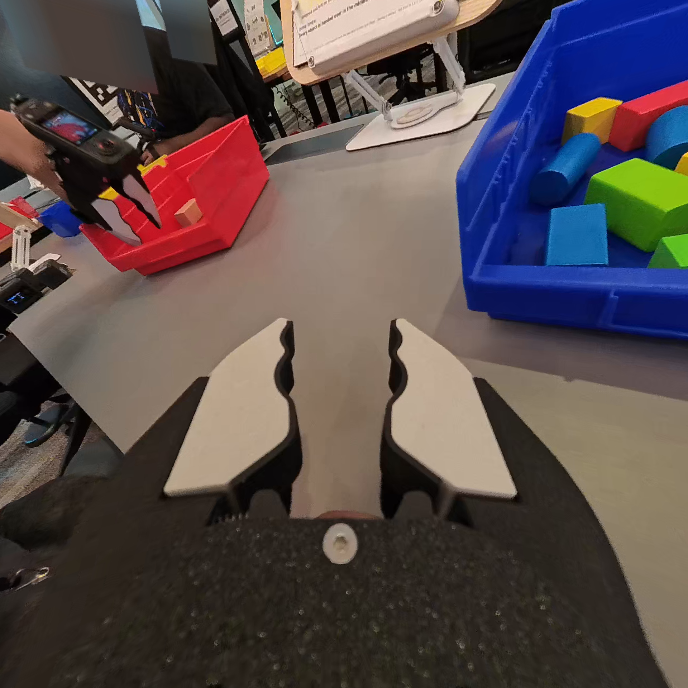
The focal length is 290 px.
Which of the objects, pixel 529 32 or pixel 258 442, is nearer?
pixel 258 442

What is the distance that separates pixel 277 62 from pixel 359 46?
300.2 centimetres

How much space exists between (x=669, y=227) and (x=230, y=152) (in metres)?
0.522

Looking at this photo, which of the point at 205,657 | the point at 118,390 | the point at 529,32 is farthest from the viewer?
the point at 529,32

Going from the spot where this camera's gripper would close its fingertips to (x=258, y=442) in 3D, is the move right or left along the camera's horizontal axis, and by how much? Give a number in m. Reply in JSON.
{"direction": "left", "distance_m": 0.020}

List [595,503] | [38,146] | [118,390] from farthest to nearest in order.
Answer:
[38,146], [118,390], [595,503]

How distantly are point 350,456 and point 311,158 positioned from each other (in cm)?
61.9

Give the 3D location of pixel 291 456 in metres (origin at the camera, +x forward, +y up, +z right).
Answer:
(0.072, -0.028, -0.013)

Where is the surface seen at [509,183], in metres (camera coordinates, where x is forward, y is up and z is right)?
(0.193, 0.107, 0.110)

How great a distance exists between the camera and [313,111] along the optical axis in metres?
2.732

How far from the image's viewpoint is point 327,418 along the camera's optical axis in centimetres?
19.8

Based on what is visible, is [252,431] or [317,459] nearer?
[252,431]

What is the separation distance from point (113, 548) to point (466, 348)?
191 millimetres

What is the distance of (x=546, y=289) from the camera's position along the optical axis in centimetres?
14.4

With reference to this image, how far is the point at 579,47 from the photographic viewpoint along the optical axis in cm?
25.9

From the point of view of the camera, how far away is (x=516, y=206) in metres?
0.217

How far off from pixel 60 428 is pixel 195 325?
6.183ft

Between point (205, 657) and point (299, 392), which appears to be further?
point (299, 392)

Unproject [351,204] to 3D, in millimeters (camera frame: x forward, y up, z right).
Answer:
(394, 190, 10)

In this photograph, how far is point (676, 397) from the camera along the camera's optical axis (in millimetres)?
137

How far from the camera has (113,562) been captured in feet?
0.164

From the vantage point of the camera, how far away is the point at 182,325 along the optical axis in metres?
0.350

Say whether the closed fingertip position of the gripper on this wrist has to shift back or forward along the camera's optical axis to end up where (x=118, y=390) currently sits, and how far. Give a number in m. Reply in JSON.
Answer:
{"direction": "forward", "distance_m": 0.167}

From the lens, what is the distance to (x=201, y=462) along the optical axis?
6.6cm

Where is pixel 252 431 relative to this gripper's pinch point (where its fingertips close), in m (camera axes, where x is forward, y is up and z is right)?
(-0.070, -0.032, -0.023)

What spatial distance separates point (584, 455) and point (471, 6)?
1.500 ft

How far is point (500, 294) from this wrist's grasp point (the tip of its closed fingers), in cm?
9.0
